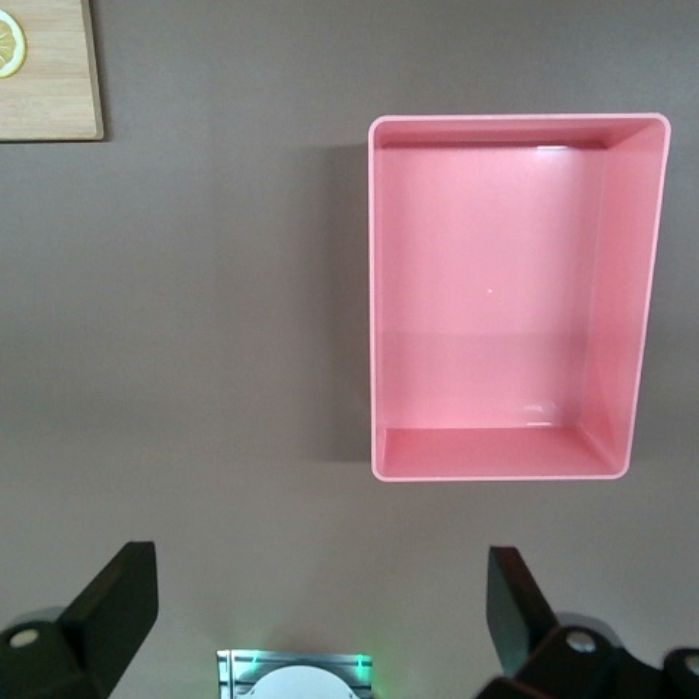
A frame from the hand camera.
Tell me if the pink bin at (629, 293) is further right than the fingers. Answer in JSON.
=> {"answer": true}
How far away does the pink bin sit from the point where this was shot, in m? Answer in JSON.
=> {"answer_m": 0.505}
